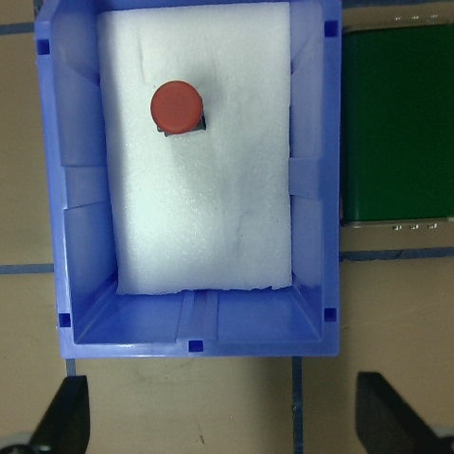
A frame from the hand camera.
Question: hand lined up w/ the red button at pixel <177, 106> to within 5cm? Reply YES or NO.
Answer: NO.

